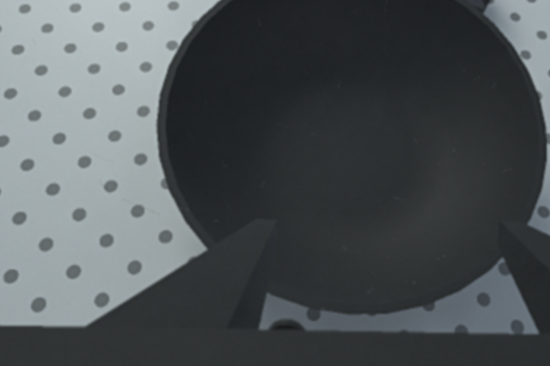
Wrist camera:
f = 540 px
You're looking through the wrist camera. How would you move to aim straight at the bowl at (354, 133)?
Left: 7 millimetres, then up: 0 millimetres.
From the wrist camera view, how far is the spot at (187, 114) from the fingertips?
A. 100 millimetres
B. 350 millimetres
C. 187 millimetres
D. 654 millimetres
A
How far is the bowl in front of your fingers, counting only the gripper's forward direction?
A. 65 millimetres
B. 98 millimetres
B
